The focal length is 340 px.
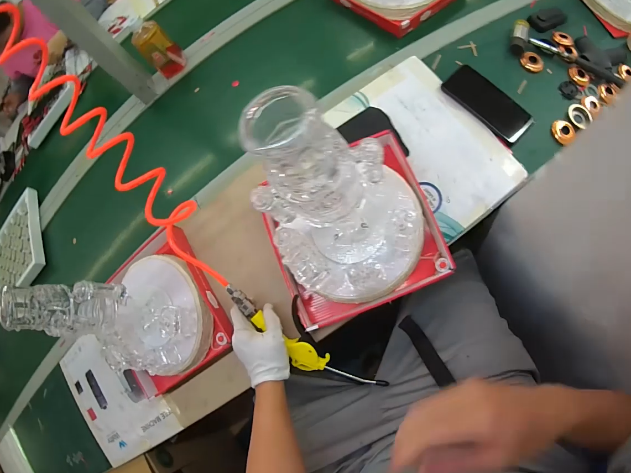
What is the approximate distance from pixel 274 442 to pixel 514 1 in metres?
0.959

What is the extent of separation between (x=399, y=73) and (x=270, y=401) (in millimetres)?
581

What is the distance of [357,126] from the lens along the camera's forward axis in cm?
57.1

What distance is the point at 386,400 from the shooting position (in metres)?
0.453

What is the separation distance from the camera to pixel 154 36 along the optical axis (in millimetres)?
565

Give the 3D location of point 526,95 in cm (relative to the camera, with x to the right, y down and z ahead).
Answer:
(37.6, -26.1, 49.6)

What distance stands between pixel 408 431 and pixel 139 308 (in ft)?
1.654

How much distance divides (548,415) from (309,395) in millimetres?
454

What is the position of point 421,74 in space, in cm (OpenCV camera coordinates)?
(18.2, -29.4, 54.4)

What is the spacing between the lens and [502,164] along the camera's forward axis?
487 millimetres

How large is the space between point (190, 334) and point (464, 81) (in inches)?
25.28

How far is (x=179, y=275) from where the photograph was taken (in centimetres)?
55.1

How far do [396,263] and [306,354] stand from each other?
0.634 feet

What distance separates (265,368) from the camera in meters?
0.478

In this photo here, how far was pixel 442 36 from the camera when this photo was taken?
21.82 inches

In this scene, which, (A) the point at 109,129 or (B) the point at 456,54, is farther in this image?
(A) the point at 109,129

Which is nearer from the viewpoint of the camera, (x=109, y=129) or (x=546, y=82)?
(x=546, y=82)

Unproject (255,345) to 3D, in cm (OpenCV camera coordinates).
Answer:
(-9.2, 15.8, 47.7)

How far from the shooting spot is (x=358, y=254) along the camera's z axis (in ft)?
1.566

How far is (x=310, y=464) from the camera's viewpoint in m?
0.433
